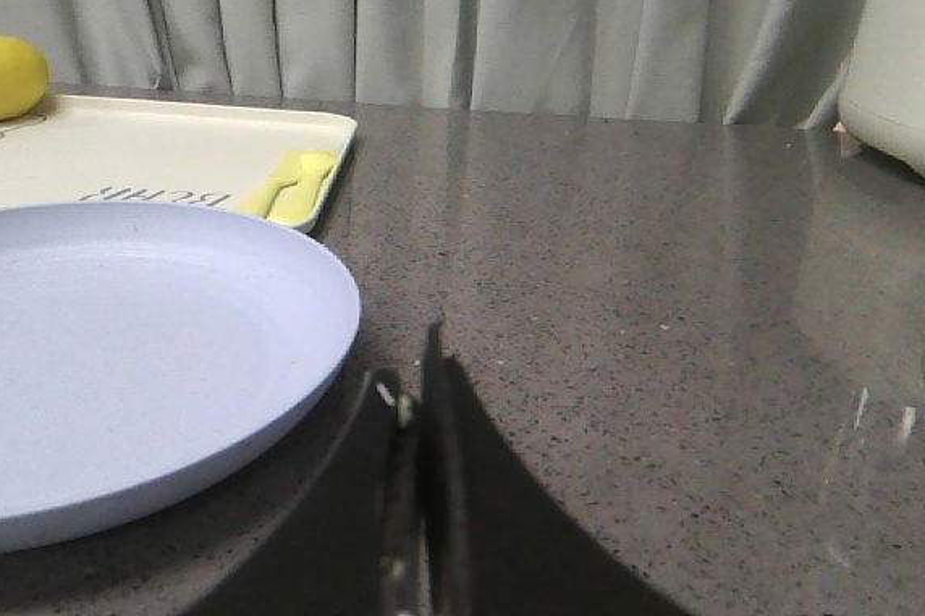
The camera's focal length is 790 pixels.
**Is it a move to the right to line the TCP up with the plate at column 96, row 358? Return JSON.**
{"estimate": false}

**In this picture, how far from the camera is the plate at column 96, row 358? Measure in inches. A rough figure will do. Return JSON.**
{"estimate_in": 13}

